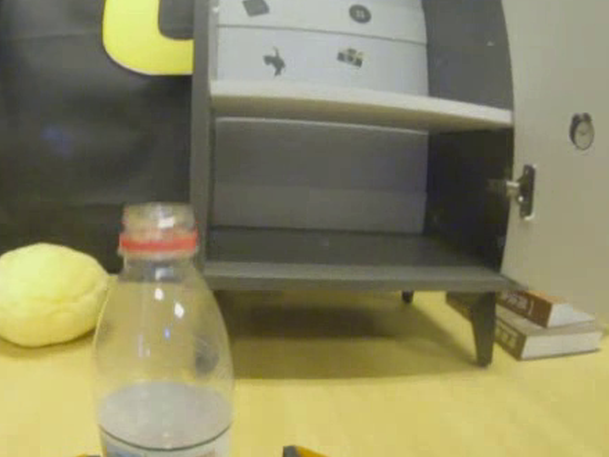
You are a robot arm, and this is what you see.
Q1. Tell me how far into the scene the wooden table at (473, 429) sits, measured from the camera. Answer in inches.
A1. 15.5 inches

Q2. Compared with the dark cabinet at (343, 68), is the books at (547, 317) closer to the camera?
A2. Yep

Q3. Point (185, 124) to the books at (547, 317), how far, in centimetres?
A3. 76.0 centimetres

